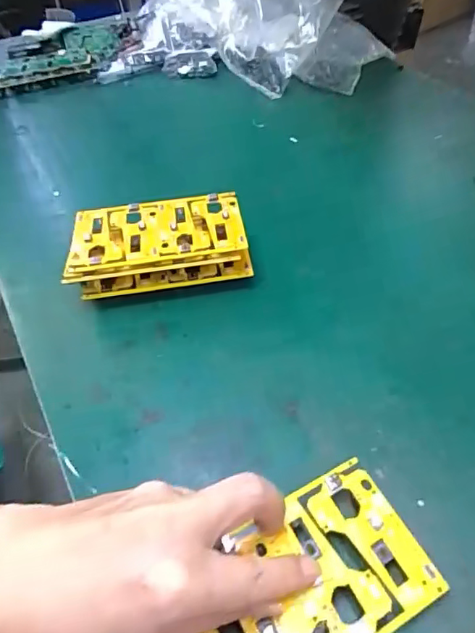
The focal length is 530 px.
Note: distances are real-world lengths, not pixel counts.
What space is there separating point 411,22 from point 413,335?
137.8 centimetres

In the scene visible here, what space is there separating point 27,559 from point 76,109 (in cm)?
59.5

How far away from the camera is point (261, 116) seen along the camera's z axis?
0.634 metres

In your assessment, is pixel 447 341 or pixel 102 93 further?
pixel 102 93

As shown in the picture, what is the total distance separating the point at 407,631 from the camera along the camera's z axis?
0.292m

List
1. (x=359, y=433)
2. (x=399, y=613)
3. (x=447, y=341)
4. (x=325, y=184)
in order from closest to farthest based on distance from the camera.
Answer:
(x=399, y=613) → (x=359, y=433) → (x=447, y=341) → (x=325, y=184)

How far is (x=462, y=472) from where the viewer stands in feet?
1.113

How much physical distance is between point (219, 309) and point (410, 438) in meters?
0.173

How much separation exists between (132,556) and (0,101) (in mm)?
669

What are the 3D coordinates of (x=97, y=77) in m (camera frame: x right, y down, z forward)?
(-0.200, -0.349, 0.722)

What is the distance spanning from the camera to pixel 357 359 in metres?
0.395

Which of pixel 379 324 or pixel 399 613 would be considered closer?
pixel 399 613

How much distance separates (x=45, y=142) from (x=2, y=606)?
53.1 cm

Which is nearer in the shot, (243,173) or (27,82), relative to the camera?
(243,173)

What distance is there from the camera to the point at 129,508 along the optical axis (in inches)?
9.94

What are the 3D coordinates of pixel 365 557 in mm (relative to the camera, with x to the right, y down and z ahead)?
(69, 124, 298)

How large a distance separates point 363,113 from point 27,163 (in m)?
0.411

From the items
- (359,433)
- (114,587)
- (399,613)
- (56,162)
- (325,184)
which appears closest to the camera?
(114,587)

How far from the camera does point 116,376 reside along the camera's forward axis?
40.1 cm

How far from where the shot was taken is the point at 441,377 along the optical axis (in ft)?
1.262

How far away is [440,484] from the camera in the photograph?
33.6 cm

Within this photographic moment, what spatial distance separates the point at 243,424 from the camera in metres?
0.368

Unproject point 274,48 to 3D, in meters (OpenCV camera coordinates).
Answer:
(0.055, -0.385, 0.698)
